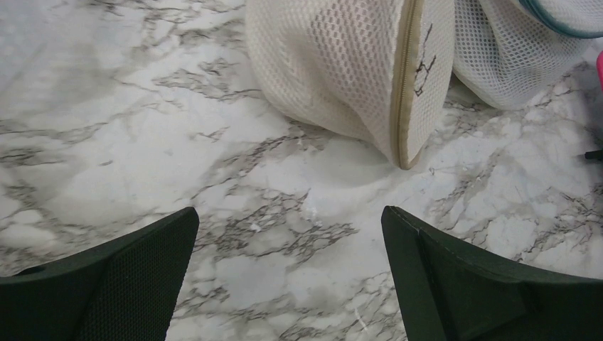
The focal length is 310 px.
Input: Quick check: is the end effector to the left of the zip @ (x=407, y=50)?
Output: yes
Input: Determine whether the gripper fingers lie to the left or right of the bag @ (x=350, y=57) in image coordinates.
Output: left
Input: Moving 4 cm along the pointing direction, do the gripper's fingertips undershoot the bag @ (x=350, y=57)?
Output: yes
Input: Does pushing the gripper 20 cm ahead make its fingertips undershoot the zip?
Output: no
